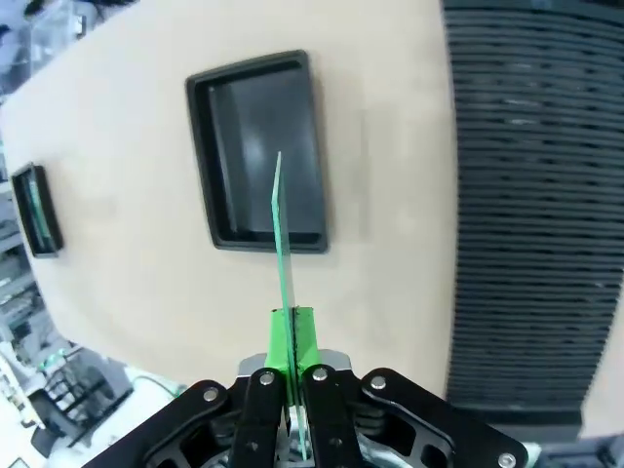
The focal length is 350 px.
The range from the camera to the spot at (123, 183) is 17.6 inches.
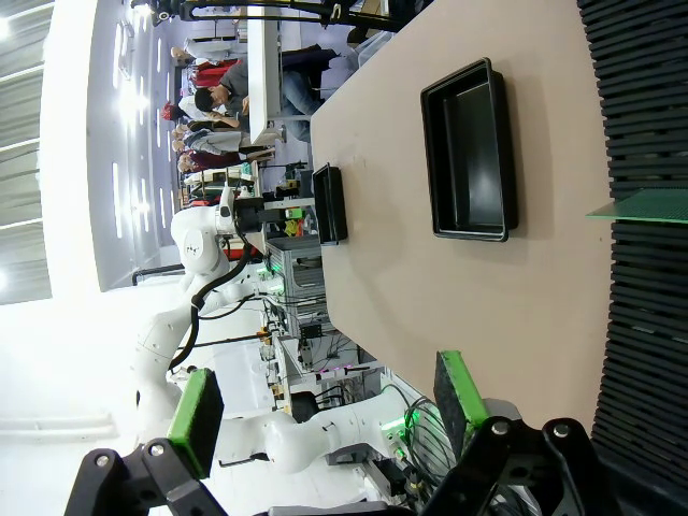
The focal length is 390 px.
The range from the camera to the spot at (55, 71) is 111.8 inches.
